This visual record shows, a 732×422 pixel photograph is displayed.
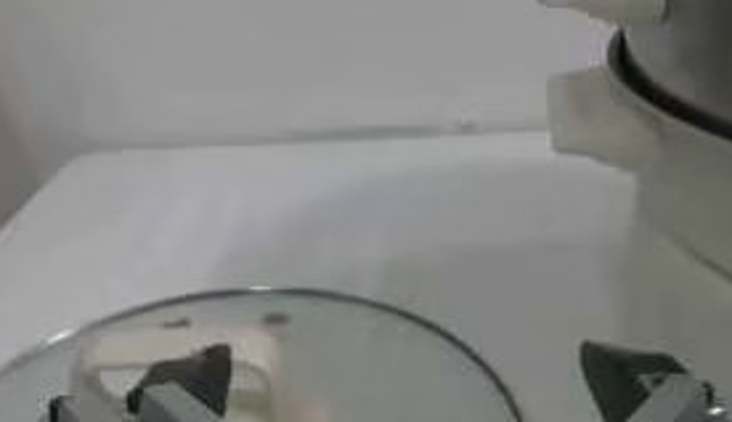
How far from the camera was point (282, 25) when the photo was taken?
67.7 cm

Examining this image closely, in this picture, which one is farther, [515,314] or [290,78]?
[290,78]

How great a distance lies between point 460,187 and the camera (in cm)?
61.5

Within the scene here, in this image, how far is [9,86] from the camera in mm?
718

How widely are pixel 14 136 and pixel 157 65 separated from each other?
5.78 inches

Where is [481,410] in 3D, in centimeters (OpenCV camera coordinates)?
(5.2, 8.9, 39.8)

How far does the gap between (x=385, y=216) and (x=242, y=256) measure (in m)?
0.099

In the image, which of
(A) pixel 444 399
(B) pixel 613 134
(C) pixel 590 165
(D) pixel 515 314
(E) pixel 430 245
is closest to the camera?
(B) pixel 613 134

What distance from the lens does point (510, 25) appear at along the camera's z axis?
2.169ft

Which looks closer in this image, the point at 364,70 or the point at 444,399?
the point at 444,399

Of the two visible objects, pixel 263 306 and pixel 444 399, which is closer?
pixel 444 399

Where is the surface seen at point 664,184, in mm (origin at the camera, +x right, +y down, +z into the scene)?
(116, -11, 340)

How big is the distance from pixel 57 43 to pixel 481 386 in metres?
0.472

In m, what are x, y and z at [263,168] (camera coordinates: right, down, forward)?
(-0.079, -0.033, 0.672)

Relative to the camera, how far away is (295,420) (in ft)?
1.182

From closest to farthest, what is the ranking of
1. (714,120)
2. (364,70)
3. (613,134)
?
(714,120) < (613,134) < (364,70)

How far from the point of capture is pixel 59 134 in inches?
28.91

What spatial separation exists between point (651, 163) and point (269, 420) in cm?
18.2

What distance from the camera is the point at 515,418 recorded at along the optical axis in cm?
39.1

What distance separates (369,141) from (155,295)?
243mm

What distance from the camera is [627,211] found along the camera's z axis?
1.842ft

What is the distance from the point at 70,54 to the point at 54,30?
22 mm

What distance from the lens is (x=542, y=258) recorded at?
0.521 metres
